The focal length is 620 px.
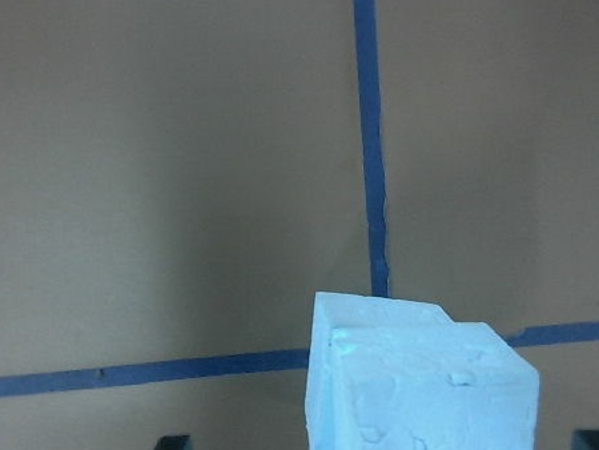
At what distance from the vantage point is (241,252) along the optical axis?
0.30 meters

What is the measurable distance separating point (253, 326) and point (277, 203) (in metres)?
0.06

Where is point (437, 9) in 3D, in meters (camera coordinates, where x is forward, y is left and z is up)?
(0.283, -0.063, 0.099)

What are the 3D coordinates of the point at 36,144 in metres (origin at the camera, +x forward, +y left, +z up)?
(0.293, 0.121, 0.037)

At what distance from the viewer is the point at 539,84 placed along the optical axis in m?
0.29

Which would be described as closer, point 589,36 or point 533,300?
point 589,36

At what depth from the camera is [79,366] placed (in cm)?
31.2

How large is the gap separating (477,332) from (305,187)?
107 millimetres

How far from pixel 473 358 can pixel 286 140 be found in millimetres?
137

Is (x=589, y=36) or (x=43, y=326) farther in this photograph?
(x=43, y=326)

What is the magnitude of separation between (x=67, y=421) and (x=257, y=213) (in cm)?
14.1

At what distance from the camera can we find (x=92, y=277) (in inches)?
11.99

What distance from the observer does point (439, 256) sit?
303 millimetres

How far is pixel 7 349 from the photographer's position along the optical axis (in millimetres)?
310

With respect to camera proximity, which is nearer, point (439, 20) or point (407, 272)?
point (439, 20)

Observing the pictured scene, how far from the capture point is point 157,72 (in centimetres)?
28.8

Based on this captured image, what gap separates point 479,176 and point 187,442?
20.6cm

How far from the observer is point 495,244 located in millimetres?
302

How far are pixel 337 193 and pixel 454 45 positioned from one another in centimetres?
8.8

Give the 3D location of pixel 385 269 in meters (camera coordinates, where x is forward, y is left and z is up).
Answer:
(0.304, -0.042, -0.022)

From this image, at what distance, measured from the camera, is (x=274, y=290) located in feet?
1.00
